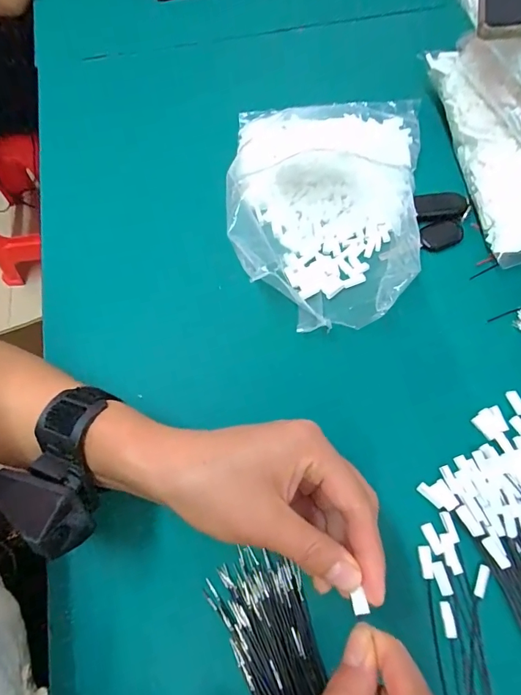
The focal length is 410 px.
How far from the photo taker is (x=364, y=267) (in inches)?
14.62

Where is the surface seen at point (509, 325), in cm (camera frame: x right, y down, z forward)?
(21.3, -1.9, 35.3)

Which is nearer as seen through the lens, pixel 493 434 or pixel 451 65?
pixel 493 434

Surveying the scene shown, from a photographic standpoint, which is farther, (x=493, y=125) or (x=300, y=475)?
(x=493, y=125)

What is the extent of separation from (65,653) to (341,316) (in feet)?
0.967

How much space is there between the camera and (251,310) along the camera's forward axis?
3.684 ft

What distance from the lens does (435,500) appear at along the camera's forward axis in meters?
0.291

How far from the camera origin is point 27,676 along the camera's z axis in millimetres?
253

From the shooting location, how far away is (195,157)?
917mm

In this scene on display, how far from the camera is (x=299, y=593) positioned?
0.268 m

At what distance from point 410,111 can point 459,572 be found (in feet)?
1.378

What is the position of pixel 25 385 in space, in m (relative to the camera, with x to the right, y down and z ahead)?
(-0.150, 0.024, 0.264)

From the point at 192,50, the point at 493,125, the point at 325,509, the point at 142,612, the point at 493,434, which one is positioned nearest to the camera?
the point at 325,509

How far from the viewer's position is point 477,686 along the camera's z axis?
252 millimetres

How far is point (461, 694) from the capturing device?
0.826 feet

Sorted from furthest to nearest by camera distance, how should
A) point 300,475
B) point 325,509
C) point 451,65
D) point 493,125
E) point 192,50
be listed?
point 192,50, point 451,65, point 493,125, point 325,509, point 300,475

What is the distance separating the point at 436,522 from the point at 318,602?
97 millimetres

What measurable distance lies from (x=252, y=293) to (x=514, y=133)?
78.6 centimetres

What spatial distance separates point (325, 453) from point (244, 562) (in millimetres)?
121

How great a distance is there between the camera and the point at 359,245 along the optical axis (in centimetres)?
38.1

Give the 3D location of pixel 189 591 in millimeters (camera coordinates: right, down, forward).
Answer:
(-47, 160, 272)

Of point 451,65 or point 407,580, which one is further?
point 451,65
